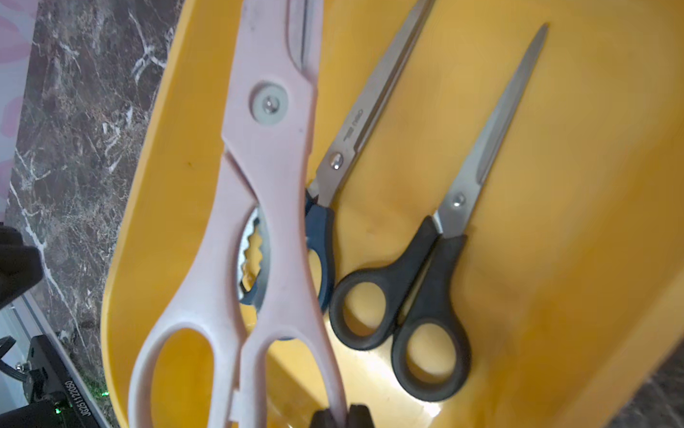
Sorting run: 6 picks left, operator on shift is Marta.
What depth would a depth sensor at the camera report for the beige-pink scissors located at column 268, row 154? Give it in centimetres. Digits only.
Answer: 8.9
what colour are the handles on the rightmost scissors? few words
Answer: Black or dark grey
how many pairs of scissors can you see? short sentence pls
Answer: There are three pairs of scissors in view.
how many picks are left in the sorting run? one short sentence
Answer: There are 6 picks left.
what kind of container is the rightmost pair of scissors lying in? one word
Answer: Tray
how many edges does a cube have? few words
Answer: Twelve edges
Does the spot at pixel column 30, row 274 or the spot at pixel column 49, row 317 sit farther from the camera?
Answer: spot at pixel column 49, row 317
